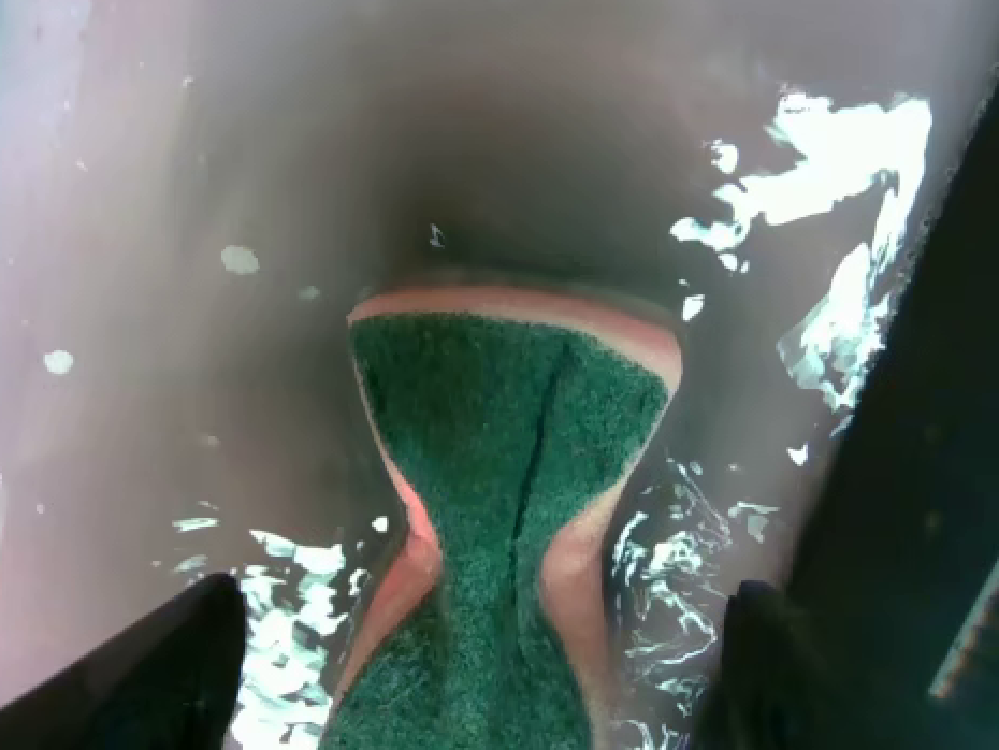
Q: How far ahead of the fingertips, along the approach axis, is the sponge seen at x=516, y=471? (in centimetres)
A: 0.9 centimetres
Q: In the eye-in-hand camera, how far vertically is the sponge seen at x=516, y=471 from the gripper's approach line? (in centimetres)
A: 1.7 centimetres up
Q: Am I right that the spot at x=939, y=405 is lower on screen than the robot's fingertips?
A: no
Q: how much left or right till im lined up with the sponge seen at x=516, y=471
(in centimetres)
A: 0.5 centimetres to the right
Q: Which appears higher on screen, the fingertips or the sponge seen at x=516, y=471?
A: the sponge seen at x=516, y=471
